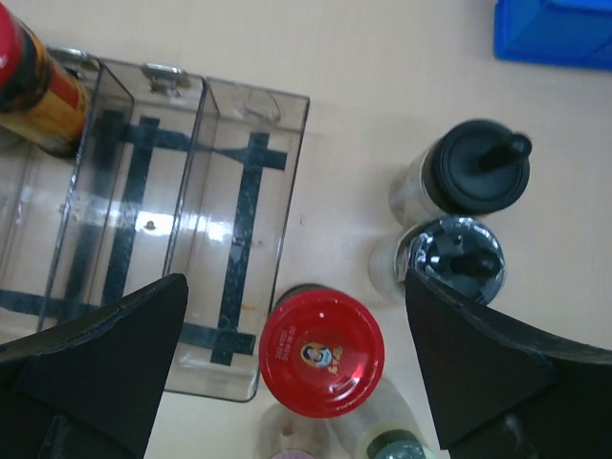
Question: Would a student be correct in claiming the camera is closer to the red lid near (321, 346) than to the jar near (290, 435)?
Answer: yes

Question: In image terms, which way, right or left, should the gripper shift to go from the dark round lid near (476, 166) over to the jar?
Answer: left

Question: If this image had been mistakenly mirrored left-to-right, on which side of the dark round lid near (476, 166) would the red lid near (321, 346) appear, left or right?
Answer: right

